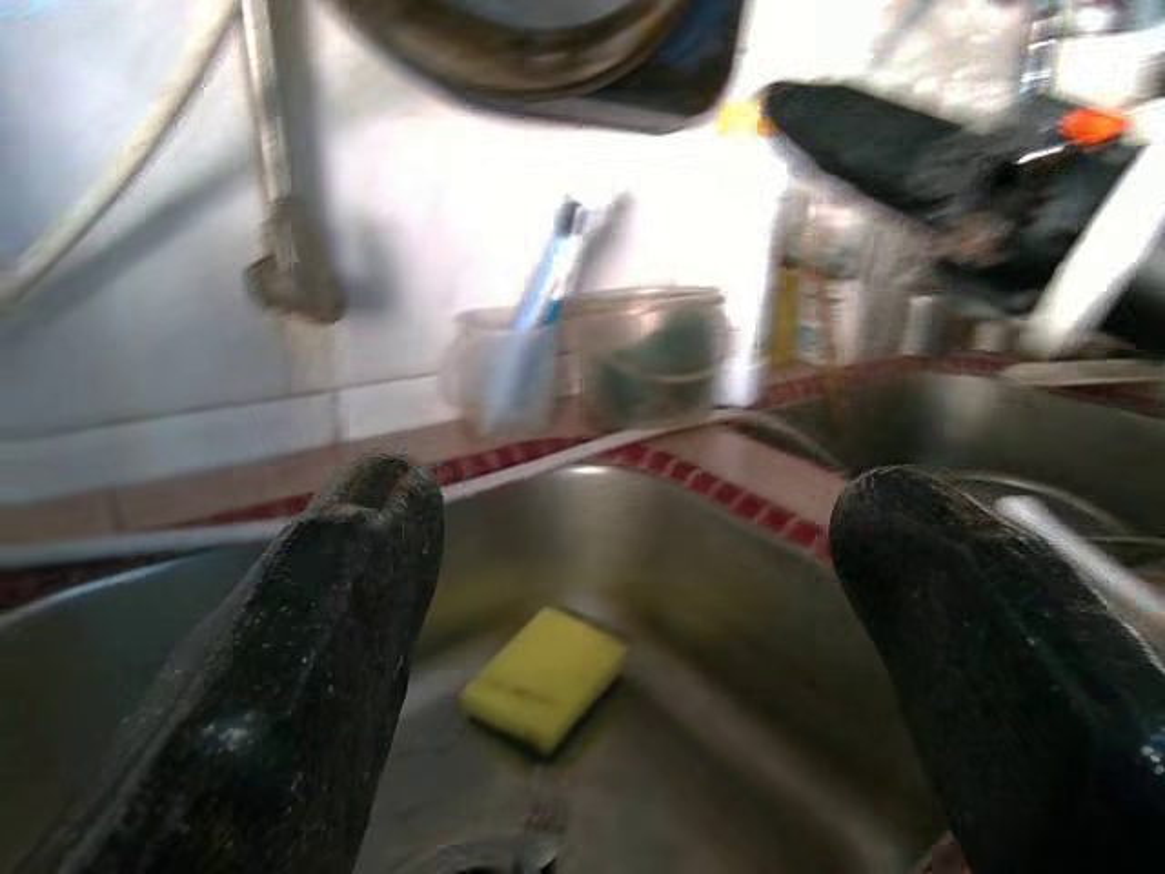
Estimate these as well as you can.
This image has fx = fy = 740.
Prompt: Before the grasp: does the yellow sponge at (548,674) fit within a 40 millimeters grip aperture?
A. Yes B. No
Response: B

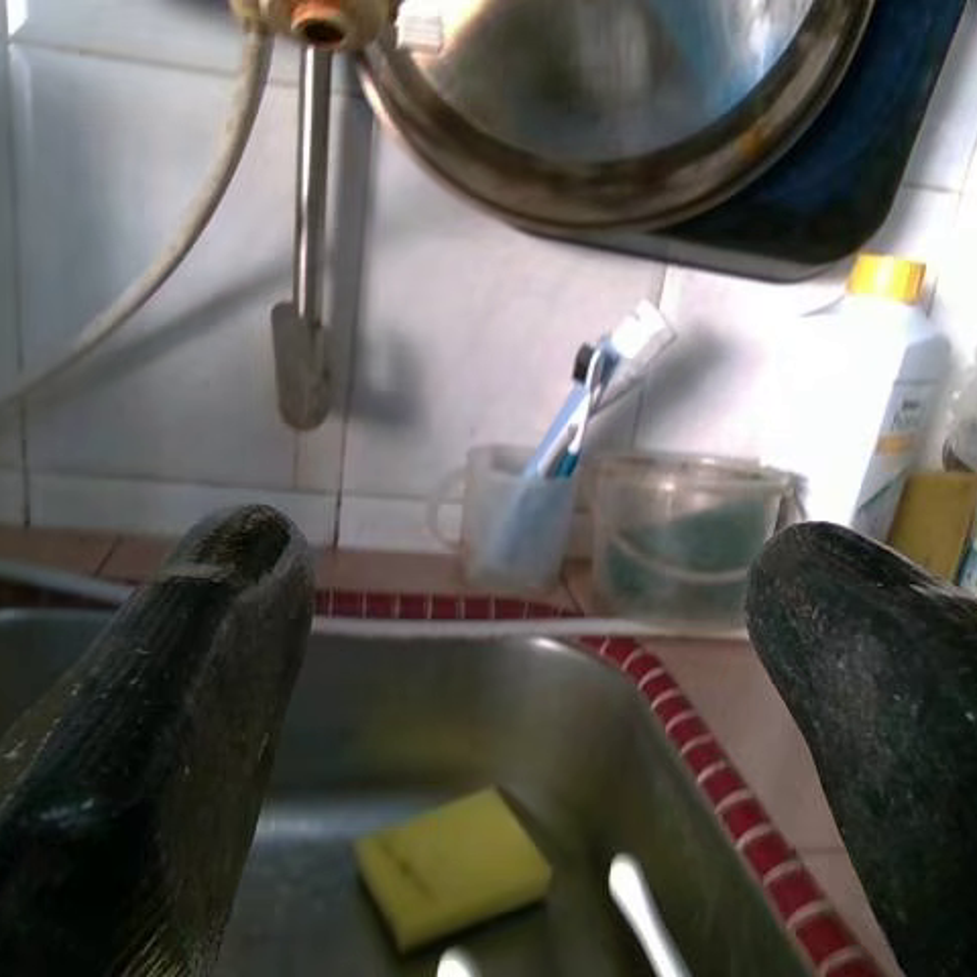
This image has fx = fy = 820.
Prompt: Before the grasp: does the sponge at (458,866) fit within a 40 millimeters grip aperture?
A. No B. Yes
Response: A

